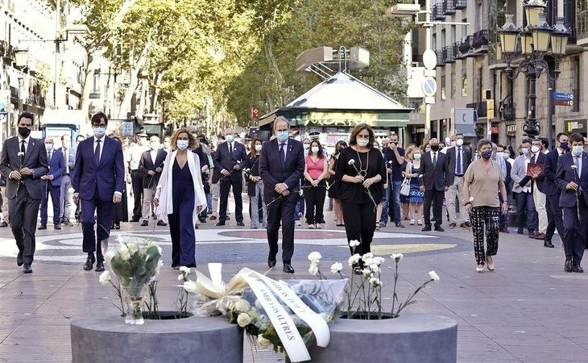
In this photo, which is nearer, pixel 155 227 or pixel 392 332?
pixel 392 332

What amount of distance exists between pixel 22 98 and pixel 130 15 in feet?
71.1

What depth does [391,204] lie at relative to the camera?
2481cm

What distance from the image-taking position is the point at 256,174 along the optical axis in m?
23.3

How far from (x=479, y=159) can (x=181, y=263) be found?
4138mm

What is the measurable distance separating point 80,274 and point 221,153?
1098 centimetres

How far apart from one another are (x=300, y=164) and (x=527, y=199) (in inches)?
326

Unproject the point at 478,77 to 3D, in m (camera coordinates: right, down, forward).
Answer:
(9.62, -5.38, 61.47)

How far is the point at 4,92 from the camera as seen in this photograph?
42.7 meters

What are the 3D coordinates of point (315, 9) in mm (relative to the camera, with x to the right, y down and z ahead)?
(1043, -8405, 57750)

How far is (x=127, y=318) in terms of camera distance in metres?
6.55

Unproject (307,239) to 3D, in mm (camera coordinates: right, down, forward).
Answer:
(228, 989, 20281)

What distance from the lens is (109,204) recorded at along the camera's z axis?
47.0ft

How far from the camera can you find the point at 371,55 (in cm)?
5212

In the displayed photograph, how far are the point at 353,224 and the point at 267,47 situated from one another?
5262 centimetres

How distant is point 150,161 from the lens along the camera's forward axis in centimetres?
2392

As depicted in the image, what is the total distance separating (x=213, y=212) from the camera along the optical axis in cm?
2648

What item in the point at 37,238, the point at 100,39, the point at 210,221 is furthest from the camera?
the point at 100,39

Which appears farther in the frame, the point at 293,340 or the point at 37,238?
the point at 37,238

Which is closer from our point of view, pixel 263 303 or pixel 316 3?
pixel 263 303

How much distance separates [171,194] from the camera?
1431 centimetres

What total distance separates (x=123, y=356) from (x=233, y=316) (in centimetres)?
67

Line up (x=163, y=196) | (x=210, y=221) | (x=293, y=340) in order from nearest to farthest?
(x=293, y=340)
(x=163, y=196)
(x=210, y=221)
